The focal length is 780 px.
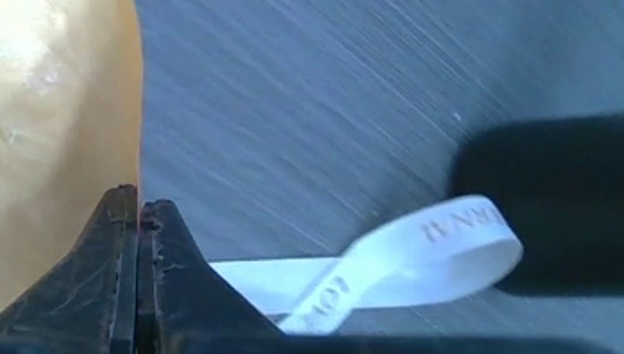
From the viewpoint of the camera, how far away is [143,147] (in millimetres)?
328

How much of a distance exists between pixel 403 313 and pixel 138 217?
0.309 m

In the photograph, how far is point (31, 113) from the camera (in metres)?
0.172

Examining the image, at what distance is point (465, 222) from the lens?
1.305 ft

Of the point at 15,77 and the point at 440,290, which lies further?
the point at 440,290

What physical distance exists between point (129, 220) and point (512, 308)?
1.284ft

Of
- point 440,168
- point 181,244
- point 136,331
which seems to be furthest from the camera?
point 440,168

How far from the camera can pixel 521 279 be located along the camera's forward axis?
0.440 metres

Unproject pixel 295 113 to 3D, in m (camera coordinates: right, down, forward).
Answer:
(-0.009, -0.031, 0.382)

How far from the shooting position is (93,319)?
84 mm

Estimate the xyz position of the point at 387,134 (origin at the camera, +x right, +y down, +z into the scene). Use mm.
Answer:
(37, -23, 424)

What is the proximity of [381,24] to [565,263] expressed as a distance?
152mm

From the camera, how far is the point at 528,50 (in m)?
0.519

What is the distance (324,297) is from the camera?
1.246 ft

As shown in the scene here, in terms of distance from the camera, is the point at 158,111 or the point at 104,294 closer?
the point at 104,294

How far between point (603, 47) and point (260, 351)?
1.933 ft

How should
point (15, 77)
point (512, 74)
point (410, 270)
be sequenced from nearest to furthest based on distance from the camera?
point (15, 77), point (410, 270), point (512, 74)

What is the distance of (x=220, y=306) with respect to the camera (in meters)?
0.091

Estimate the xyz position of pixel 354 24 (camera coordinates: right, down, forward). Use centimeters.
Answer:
(2.1, -8.1, 41.5)

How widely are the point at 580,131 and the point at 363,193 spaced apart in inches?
4.38

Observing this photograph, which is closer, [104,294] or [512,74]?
[104,294]

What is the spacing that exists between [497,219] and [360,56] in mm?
106

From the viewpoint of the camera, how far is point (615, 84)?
587 millimetres
